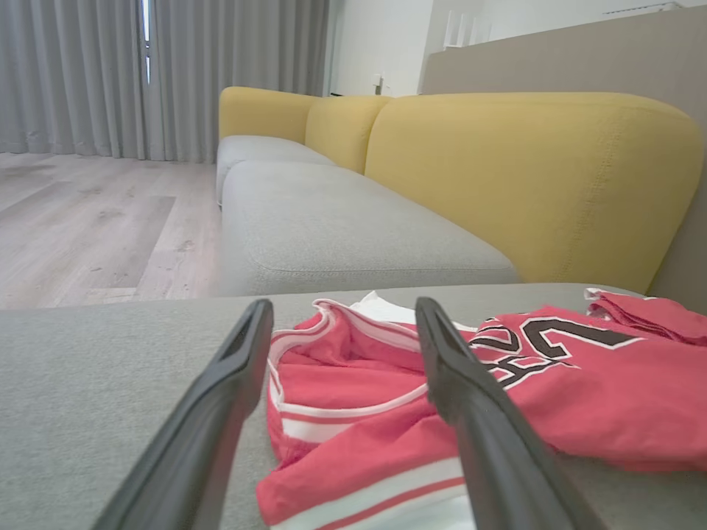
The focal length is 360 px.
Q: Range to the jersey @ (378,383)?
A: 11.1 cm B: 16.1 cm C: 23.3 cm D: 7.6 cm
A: C
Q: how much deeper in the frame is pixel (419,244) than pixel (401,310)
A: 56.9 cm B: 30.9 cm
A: B
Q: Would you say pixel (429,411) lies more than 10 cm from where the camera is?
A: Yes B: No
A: A
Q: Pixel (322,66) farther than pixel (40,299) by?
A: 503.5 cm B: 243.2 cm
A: B
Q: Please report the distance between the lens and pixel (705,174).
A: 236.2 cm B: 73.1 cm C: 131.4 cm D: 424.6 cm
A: B
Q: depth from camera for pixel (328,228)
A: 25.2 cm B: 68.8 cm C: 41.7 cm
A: B
